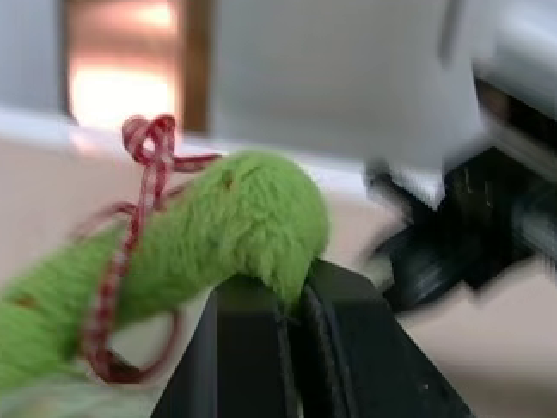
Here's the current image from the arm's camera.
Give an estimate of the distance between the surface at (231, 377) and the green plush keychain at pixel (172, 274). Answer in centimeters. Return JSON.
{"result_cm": 4.4}
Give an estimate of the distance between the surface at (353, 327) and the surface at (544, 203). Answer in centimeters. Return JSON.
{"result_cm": 22.6}
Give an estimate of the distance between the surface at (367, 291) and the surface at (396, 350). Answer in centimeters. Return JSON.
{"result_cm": 1.2}
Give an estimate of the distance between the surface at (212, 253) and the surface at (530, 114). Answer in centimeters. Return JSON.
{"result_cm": 18.9}
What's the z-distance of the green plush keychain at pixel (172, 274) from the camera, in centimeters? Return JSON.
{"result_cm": 10.7}
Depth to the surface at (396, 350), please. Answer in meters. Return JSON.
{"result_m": 0.071}
